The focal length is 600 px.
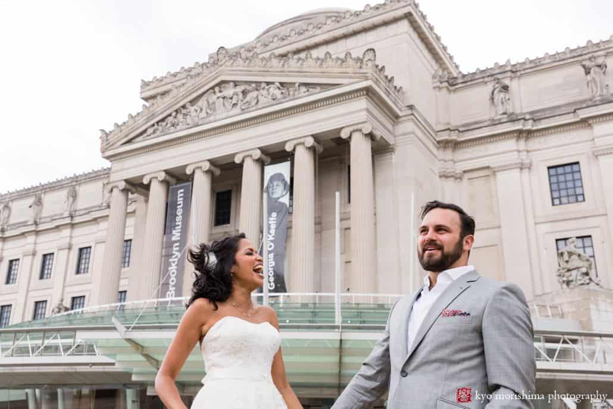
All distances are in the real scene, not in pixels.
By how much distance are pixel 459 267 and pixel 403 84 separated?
1183 inches

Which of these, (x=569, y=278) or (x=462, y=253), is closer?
(x=462, y=253)

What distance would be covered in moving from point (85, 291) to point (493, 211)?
32394mm

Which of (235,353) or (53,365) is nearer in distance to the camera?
(235,353)

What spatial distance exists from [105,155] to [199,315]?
33.4 m

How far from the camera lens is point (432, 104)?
35500 mm

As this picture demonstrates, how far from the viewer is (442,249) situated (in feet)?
12.4

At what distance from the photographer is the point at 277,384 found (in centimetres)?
469

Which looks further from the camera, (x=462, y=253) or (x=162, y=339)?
(x=162, y=339)

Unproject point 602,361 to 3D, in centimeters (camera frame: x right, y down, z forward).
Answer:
(883, 469, 1792)

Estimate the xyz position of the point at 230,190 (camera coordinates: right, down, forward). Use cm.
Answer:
(-459, -82, 3609)

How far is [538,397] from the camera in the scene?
4.40 metres

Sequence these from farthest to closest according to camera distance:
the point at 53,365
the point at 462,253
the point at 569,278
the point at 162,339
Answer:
the point at 569,278
the point at 53,365
the point at 162,339
the point at 462,253

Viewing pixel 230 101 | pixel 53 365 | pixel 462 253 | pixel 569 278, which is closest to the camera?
pixel 462 253

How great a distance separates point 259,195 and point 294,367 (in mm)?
16111

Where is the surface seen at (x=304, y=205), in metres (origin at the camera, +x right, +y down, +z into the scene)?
(-0.10, 0.06, 28.27)

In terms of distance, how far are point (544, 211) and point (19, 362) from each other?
83.8 ft

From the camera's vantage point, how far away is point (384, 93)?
2925 centimetres

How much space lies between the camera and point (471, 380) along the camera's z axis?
132 inches

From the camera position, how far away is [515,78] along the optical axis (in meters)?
35.0

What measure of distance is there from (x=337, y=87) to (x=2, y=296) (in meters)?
39.0

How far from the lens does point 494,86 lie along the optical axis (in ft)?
114

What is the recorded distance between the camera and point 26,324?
3136cm
